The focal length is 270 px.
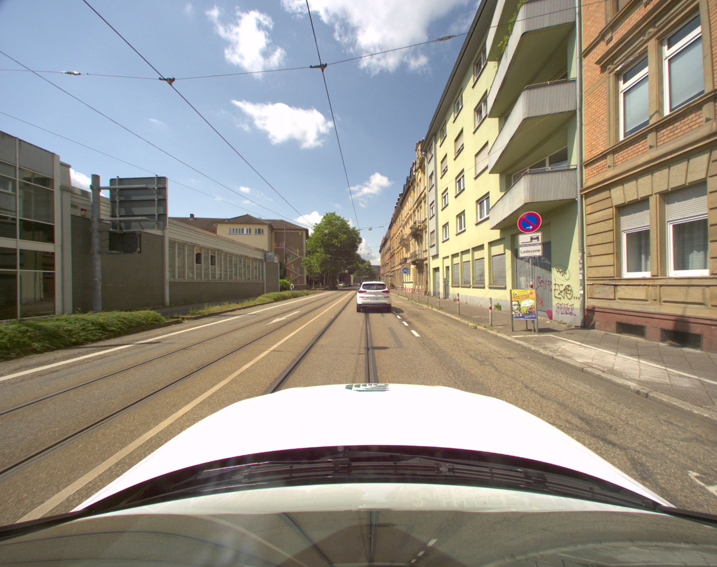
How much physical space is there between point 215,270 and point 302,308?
40.1 ft

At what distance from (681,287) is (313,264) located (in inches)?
2139

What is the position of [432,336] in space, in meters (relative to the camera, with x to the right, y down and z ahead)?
(1.98, 1.55, 7.68)

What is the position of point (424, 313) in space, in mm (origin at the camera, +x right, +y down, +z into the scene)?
(3115, 1575, 13716)

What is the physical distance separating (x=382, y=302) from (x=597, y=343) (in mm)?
8461

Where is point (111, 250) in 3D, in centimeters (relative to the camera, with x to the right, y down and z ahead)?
(-1242, -150, 1320)

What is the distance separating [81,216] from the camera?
1261cm

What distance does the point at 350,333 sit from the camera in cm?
813

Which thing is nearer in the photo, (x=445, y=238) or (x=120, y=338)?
(x=120, y=338)

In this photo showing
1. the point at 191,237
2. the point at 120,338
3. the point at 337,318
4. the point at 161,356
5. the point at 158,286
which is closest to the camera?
the point at 161,356

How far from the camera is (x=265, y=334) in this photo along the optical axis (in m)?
8.06

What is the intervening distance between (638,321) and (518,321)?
3425mm

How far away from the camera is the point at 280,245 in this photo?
61398mm

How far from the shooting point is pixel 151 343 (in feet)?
23.9

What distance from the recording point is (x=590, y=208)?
7.99 meters

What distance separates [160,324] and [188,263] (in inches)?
463

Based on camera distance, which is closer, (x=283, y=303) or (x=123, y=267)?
(x=123, y=267)

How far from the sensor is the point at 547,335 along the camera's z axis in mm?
7220

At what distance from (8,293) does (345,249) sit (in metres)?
52.9

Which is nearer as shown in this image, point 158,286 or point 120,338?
point 120,338

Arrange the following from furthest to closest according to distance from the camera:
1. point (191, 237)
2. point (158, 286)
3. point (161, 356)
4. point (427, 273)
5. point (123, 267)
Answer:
point (427, 273) → point (191, 237) → point (158, 286) → point (123, 267) → point (161, 356)

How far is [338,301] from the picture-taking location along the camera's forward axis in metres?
22.8

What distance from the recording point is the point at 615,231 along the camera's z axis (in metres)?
7.25
